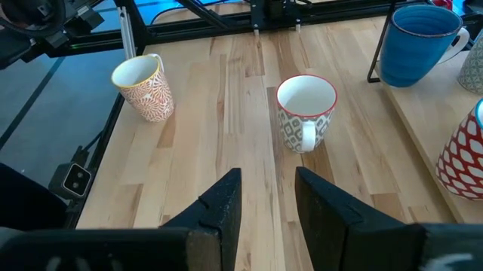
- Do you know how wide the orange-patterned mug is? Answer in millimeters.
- around 77 millimeters
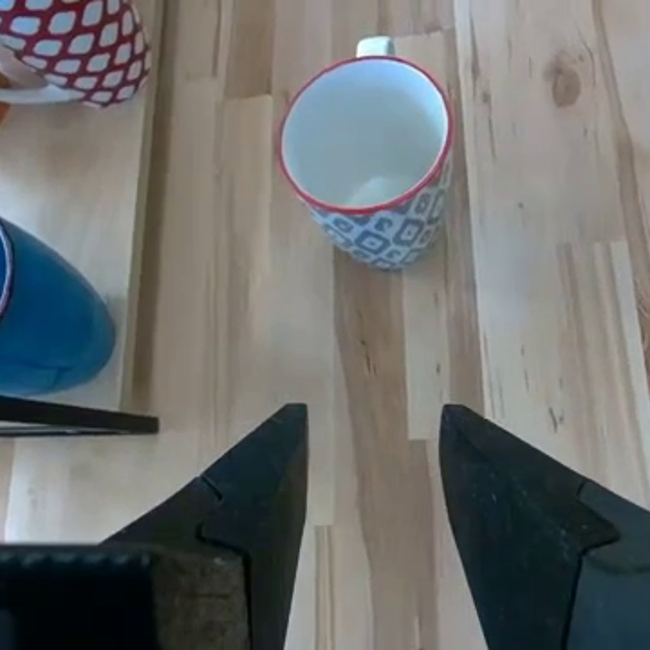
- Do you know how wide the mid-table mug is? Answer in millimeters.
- around 86 millimeters
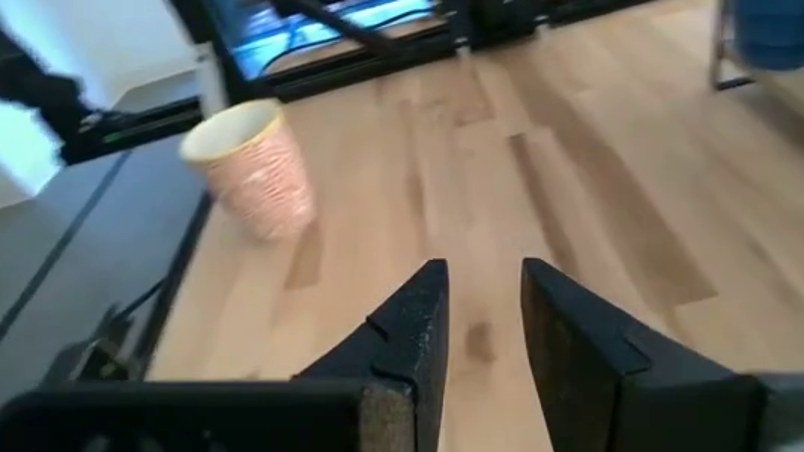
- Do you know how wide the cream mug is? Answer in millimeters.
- around 78 millimeters
